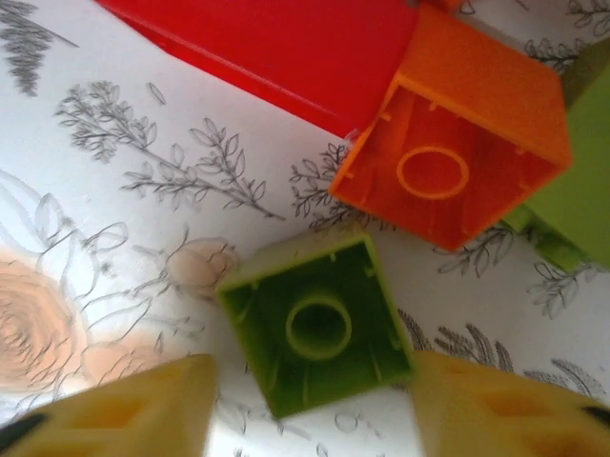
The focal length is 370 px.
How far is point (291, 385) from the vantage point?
8.3 cm

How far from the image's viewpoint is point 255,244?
9.4 centimetres

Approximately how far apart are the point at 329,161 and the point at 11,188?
8.0 centimetres

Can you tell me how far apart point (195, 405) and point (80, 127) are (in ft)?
0.231

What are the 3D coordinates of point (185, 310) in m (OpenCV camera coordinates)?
(-0.032, 0.022, 0.098)

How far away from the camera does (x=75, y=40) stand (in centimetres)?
8.6

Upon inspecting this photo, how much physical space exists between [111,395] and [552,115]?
0.313 feet

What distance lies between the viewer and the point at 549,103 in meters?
0.065

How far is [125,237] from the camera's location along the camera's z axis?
0.309ft

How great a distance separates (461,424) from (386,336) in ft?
0.083

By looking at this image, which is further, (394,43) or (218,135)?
(218,135)

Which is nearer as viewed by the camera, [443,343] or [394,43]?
[394,43]

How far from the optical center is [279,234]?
93 millimetres

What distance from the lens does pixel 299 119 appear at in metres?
0.088

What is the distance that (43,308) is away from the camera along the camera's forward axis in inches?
3.87

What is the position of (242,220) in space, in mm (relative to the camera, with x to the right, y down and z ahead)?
(-16, -2, 93)
